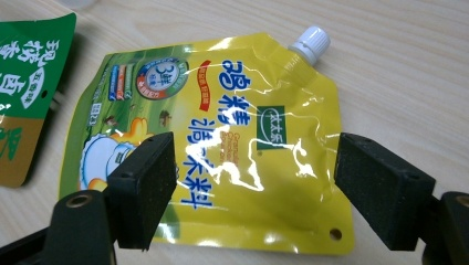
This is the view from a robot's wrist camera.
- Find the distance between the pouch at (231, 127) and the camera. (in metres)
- 0.159 m
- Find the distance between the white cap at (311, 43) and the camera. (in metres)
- 0.159 m
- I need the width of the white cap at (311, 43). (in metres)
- 0.020 m
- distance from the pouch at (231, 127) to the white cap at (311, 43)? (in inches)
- 3.0 in
